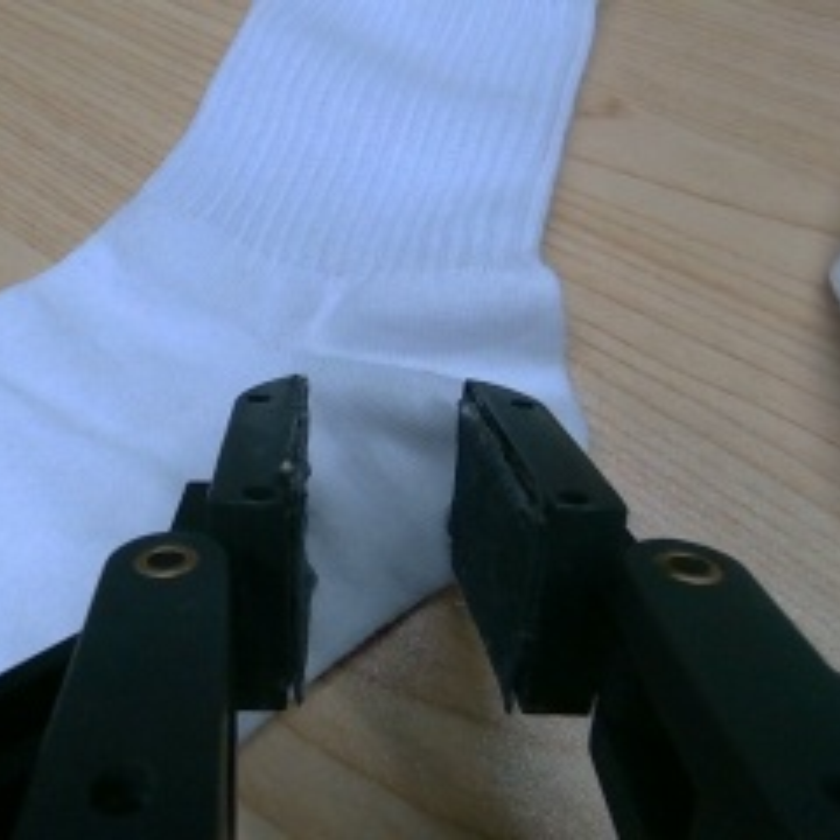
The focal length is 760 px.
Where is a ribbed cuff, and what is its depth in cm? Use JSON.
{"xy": [365, 159], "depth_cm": 14.0}
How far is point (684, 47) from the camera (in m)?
0.160
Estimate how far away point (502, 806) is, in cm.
9.4
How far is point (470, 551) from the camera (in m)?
0.087
